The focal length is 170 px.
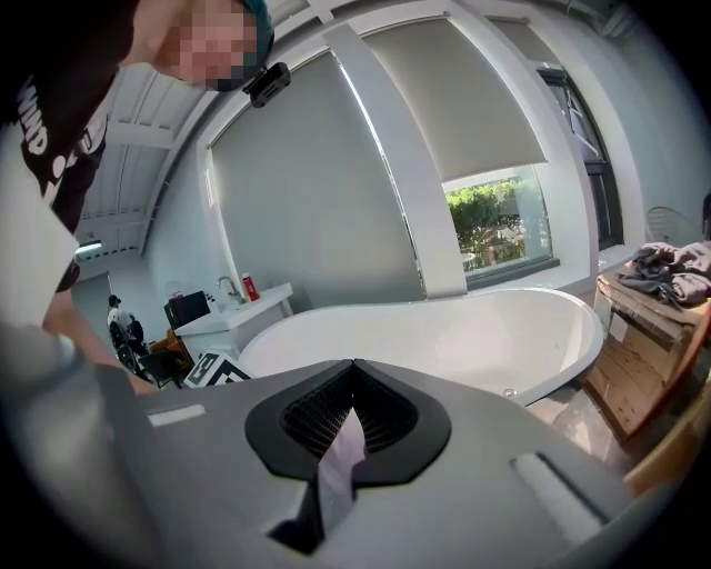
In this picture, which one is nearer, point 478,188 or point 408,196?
point 408,196

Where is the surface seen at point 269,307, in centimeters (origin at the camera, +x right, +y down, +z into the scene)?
(-49.1, 15.8, 87.2)

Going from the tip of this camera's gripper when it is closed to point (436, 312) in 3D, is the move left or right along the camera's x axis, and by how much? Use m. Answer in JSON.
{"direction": "right", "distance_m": 0.383}

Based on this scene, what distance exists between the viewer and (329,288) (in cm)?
115.0

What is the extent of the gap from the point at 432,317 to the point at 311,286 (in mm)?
828

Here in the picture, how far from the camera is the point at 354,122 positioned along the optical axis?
822 mm

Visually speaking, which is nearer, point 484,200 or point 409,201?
point 409,201

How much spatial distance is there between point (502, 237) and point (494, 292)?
1.785 feet

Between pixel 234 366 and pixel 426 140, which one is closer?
pixel 234 366

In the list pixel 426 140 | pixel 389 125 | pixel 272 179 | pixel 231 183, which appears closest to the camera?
pixel 389 125

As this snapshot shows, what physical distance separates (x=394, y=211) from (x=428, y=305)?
1.764ft

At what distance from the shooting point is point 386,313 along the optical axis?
834 mm

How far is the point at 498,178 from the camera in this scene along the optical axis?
32.13 inches

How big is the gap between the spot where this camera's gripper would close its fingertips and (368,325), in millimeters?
777

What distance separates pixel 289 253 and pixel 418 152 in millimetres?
1033

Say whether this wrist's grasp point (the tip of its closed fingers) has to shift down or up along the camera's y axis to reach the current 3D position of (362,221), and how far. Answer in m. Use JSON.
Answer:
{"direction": "up", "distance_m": 0.392}

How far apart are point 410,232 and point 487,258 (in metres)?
0.653

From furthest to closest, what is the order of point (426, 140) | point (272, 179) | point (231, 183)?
point (231, 183)
point (272, 179)
point (426, 140)

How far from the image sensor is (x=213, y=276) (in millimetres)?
1314

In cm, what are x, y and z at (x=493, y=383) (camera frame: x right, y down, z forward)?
(64.0, 49.4, 58.6)

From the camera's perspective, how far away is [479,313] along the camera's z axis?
678 millimetres

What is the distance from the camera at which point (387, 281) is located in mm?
1012

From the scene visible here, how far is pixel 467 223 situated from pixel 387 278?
25.59 inches

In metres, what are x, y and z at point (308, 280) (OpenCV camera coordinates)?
(-0.356, 0.012, 1.191)

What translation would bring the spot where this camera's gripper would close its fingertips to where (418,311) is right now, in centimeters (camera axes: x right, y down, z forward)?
(30.2, 10.6, 67.7)

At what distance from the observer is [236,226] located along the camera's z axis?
1.318 meters

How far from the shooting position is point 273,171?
1.067 metres
